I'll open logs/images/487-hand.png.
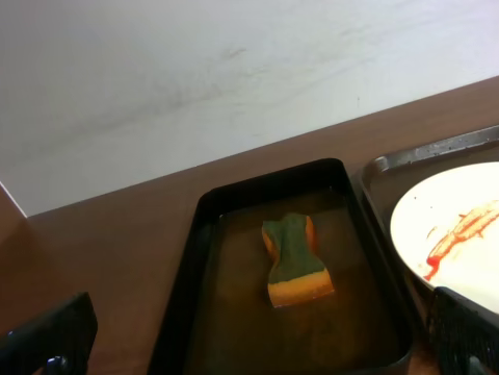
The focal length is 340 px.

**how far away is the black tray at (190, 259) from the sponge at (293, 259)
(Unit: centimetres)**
approx 12.2 centimetres

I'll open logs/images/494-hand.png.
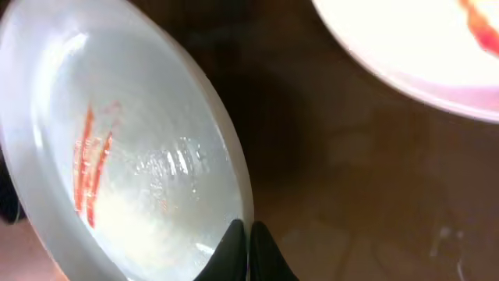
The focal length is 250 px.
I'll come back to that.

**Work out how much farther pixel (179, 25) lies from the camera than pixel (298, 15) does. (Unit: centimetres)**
About 4.0 centimetres.

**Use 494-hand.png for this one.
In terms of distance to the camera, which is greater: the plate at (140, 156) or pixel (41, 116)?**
Farther: pixel (41, 116)

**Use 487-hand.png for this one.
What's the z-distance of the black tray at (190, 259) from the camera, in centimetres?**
37.0 centimetres, roughly.

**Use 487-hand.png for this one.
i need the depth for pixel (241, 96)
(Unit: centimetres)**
Roughly 58.0 centimetres from the viewpoint.

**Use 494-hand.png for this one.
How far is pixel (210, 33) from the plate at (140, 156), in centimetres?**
About 9.1 centimetres apart.

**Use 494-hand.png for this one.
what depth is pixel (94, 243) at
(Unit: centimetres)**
17.7 centimetres, roughly.

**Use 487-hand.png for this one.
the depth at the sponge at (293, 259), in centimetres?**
Approximately 30.6 centimetres.

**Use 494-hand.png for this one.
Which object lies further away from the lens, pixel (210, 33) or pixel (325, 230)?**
Pixel (210, 33) is the more distant one.

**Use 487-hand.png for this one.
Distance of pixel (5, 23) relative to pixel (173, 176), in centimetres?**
My estimate is 34.5 centimetres.

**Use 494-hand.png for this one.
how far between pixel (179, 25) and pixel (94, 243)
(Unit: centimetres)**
Close to 16.6 centimetres.

